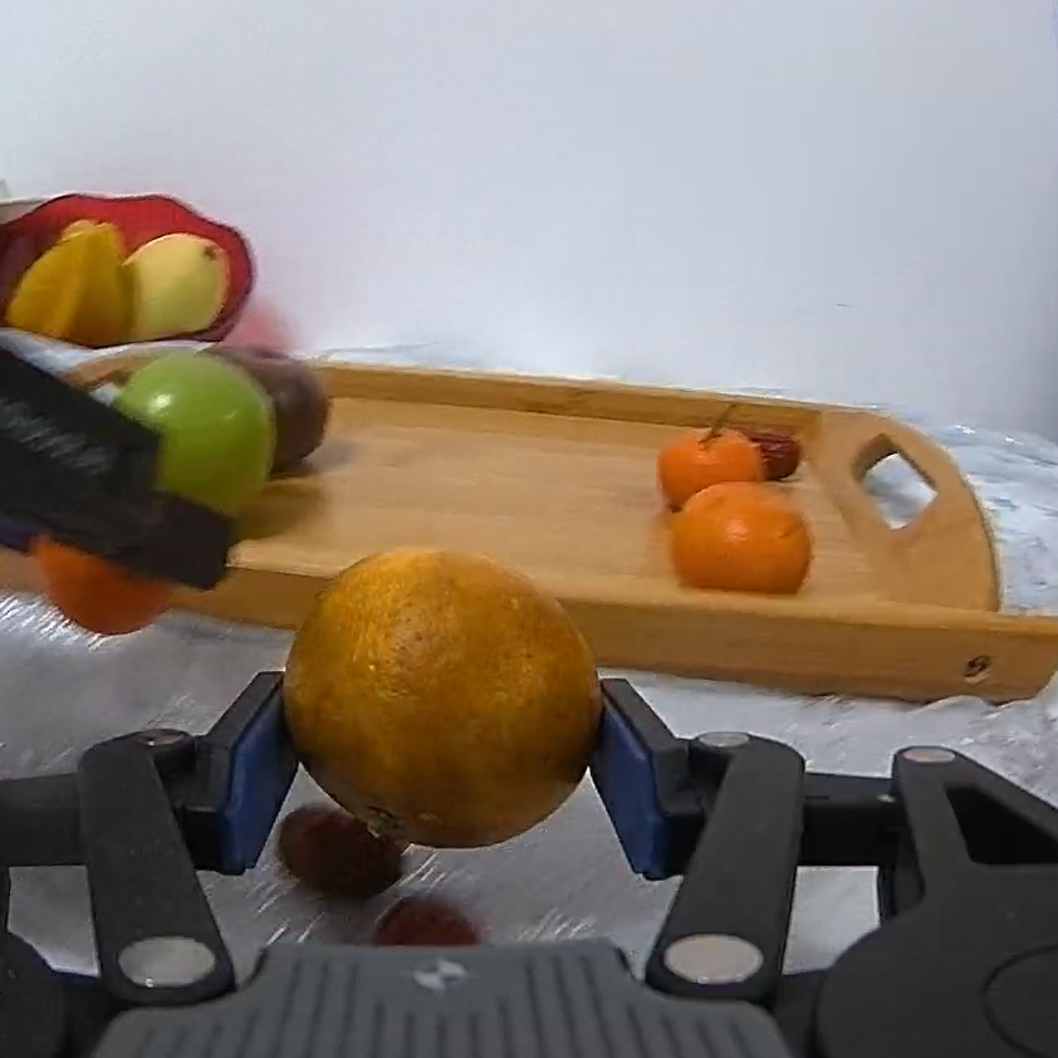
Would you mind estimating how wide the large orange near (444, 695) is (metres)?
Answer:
0.043
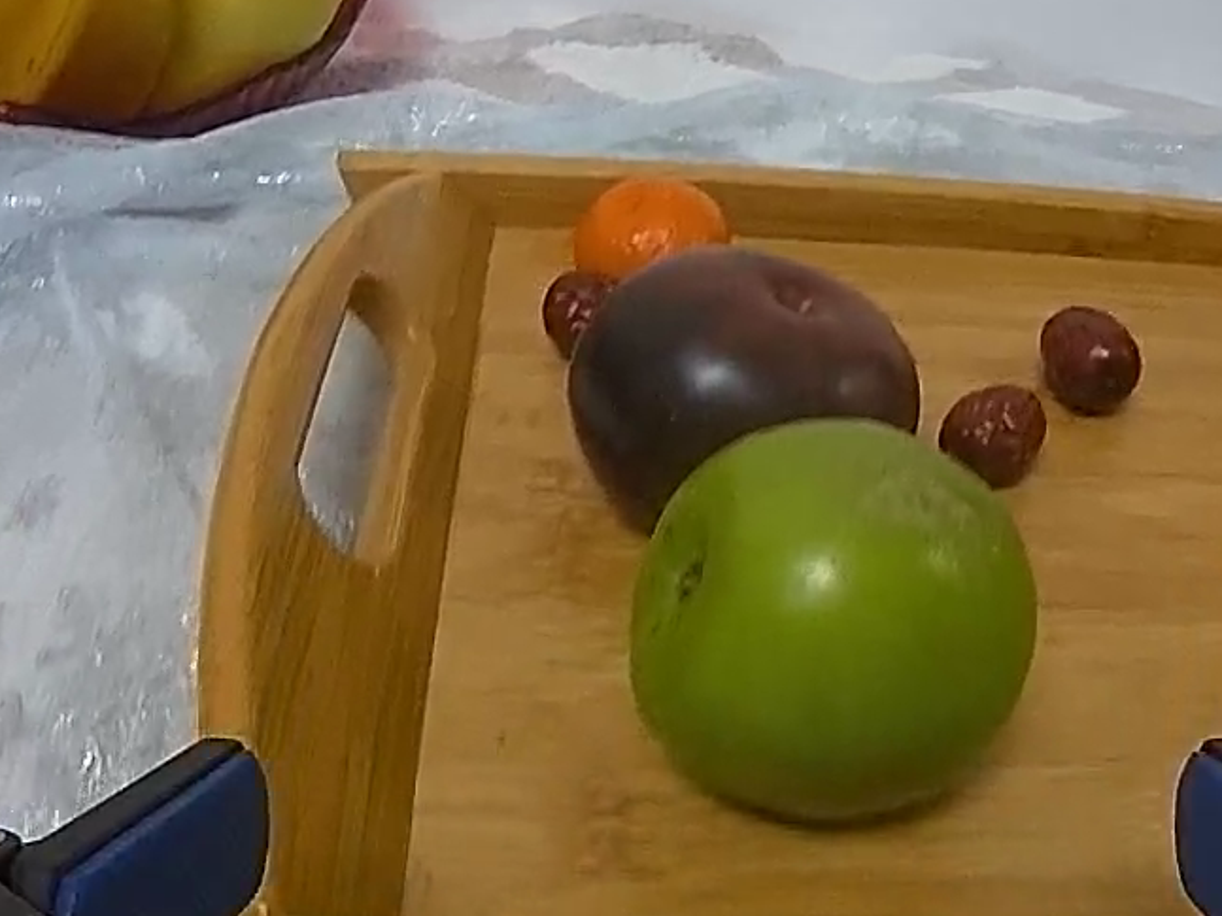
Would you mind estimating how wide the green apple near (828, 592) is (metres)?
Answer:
0.058
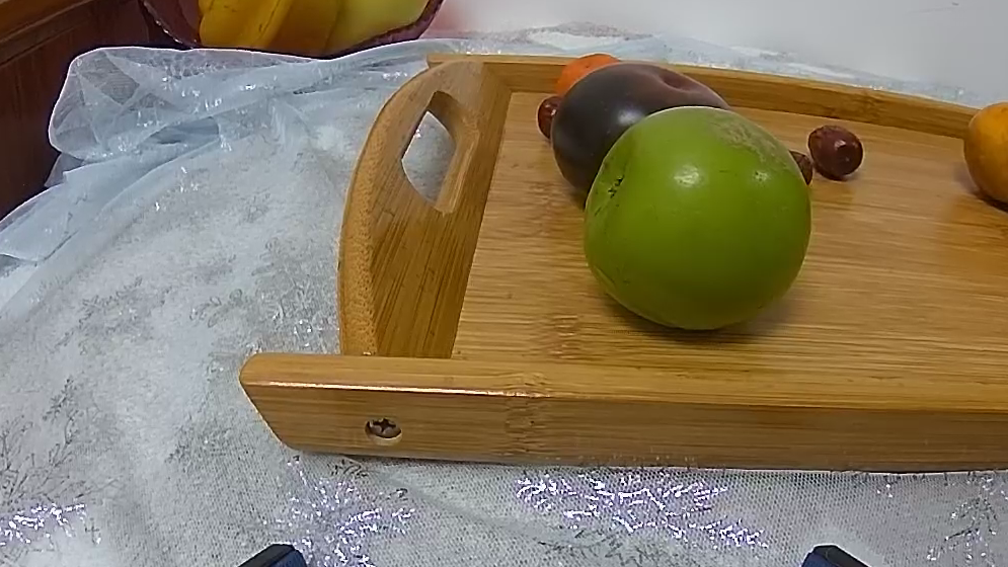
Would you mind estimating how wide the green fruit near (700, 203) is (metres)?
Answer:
0.057
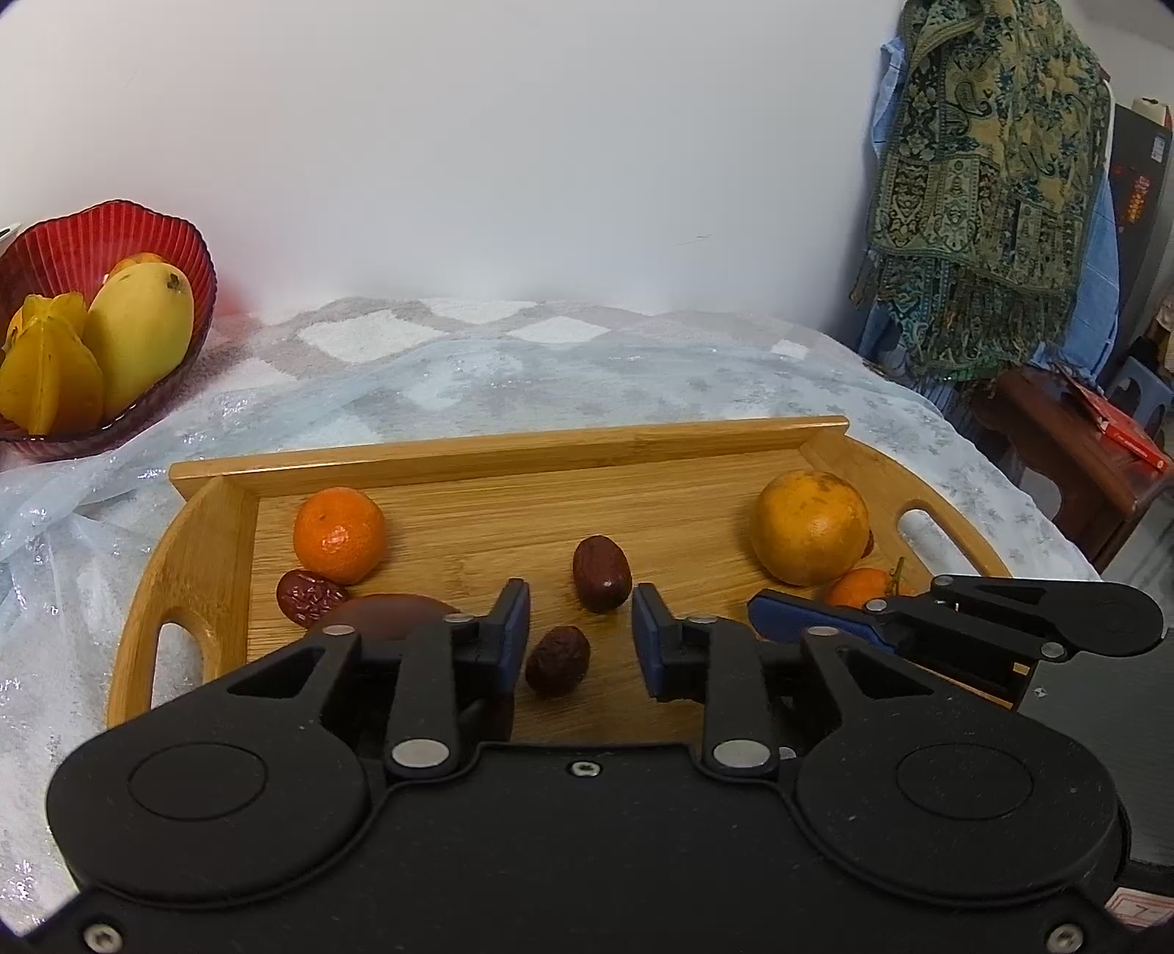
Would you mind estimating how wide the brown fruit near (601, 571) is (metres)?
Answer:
0.022
